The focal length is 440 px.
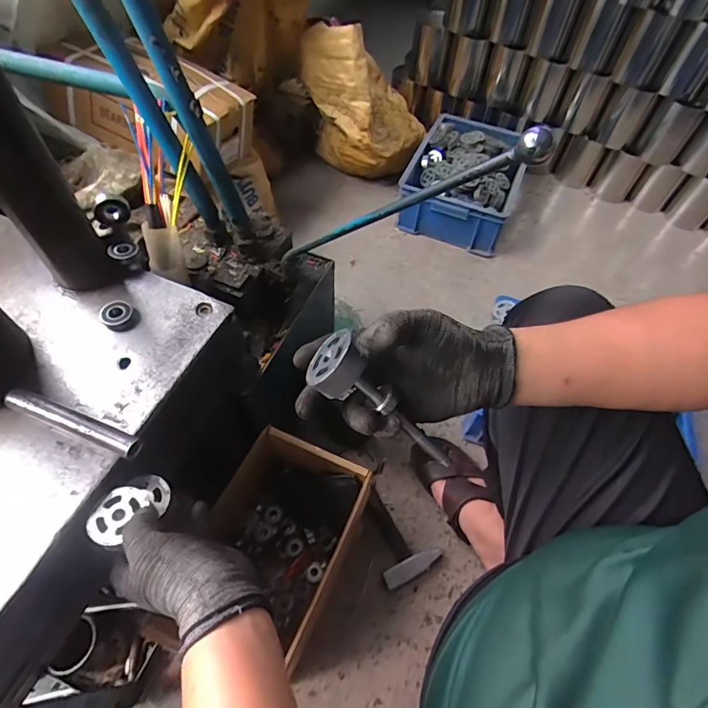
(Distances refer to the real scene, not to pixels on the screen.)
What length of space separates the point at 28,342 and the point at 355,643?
25.57 inches

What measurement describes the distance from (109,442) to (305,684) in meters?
0.543

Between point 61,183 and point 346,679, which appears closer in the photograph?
point 61,183

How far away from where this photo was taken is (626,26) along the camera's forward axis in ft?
3.734

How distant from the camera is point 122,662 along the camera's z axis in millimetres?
700

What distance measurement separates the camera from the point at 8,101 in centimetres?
39.4

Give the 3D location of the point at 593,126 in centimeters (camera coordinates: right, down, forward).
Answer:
(74.0, -70.0, 133.3)

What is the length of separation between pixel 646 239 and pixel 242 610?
157.6 cm

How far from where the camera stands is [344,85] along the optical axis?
1.109 metres

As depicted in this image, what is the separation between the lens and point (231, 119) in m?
0.984

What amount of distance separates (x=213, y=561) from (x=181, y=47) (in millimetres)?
1169

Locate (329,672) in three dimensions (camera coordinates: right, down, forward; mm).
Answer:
(-37, 514, 713)

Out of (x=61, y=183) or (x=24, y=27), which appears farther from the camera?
(x=24, y=27)

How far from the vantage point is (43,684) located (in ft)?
2.233

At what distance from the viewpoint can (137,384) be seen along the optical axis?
479 mm

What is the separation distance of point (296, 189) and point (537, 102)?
839 millimetres

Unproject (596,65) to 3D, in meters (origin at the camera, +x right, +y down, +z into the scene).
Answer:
(0.690, -0.818, 1.231)

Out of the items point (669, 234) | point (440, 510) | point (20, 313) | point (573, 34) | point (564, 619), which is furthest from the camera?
point (669, 234)

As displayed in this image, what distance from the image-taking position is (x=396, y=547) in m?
0.819

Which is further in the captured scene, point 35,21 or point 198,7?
point 198,7

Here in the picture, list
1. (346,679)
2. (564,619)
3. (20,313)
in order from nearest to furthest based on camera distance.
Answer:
1. (564,619)
2. (20,313)
3. (346,679)

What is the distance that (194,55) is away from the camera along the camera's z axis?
1079mm

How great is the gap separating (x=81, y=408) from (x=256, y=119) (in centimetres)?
106.7
